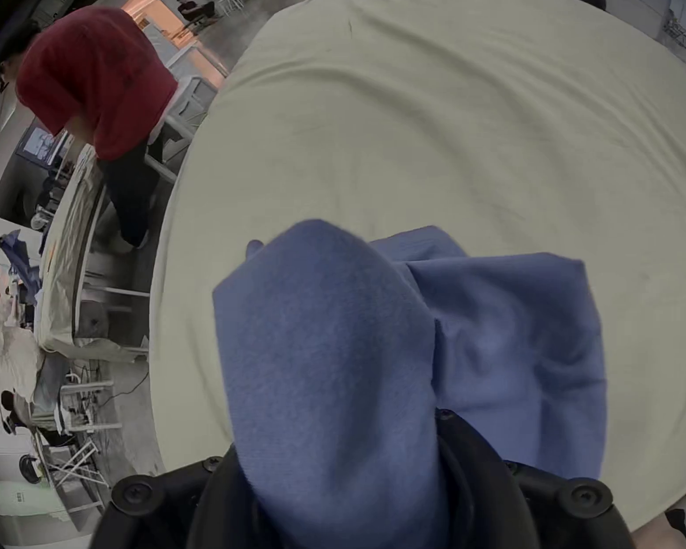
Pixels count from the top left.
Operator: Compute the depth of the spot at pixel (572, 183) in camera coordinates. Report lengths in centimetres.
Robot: 13.1 cm
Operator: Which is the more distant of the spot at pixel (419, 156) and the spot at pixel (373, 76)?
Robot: the spot at pixel (373, 76)
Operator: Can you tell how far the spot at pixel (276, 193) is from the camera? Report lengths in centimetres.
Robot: 22.2 cm
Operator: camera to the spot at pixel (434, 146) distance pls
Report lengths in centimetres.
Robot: 17.9 cm
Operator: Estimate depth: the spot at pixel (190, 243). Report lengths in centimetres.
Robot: 25.4 cm
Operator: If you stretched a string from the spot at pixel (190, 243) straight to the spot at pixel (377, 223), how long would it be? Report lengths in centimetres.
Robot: 21.3 cm
